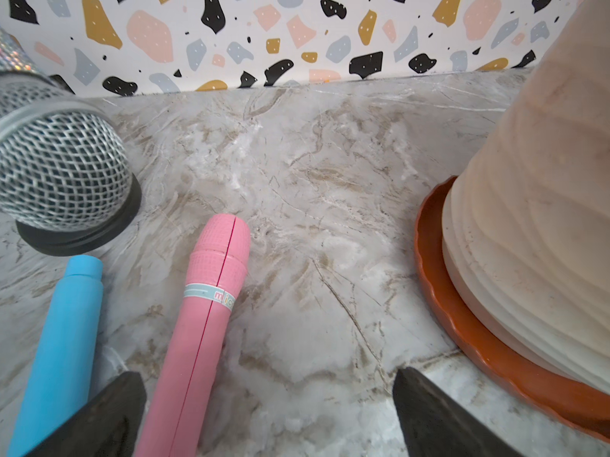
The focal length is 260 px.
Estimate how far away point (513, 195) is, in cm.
14.7
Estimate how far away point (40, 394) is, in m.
0.148
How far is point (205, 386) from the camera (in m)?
0.158
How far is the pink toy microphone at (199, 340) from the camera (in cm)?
16.5
